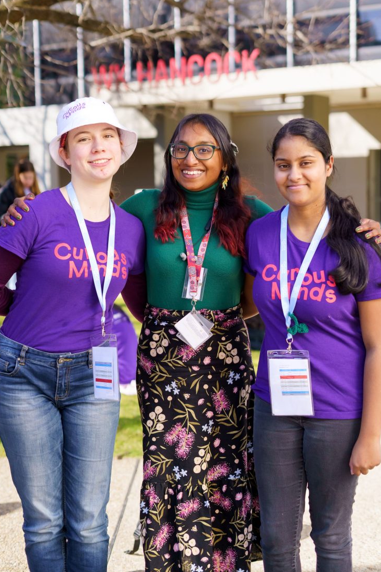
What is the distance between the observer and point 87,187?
2478mm

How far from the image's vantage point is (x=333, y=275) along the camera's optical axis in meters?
2.27

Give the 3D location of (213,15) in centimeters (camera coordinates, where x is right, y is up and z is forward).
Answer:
(30, 352, 883)

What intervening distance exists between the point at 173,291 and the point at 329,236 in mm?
699

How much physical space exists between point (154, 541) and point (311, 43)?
9.54 meters

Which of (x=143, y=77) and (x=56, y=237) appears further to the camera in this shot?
(x=143, y=77)

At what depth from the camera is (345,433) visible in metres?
2.33

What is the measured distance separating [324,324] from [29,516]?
1.23m

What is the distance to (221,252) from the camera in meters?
2.73

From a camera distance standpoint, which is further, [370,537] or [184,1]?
[184,1]

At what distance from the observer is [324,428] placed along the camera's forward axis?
2.34m

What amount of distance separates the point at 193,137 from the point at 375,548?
2271 mm

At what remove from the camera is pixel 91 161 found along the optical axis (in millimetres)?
2450

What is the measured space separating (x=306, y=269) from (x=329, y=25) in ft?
48.8

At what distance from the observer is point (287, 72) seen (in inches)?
530

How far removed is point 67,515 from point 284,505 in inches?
30.9

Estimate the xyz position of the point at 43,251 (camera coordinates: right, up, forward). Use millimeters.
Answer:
(-509, 118, 2344)

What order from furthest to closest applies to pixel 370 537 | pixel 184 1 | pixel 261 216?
pixel 184 1 → pixel 370 537 → pixel 261 216

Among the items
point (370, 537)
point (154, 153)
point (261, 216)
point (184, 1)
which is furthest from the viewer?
point (154, 153)

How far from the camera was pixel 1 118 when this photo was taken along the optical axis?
1957 cm

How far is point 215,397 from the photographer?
275 cm

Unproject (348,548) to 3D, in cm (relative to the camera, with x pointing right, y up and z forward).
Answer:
(56, -92, 241)

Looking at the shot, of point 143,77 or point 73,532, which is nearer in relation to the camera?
point 73,532
